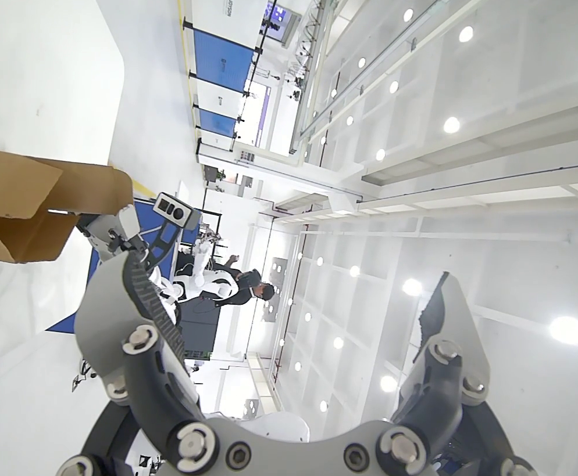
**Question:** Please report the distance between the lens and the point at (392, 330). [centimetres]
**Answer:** 495.4 cm

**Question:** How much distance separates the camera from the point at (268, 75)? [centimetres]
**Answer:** 696.5 cm

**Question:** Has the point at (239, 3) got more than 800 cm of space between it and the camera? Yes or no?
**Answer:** no

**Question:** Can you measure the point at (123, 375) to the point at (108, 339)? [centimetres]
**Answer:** 1.2 cm

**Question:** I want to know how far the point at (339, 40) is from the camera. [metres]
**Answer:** 6.588 m

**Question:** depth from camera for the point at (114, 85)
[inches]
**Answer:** 25.1 in

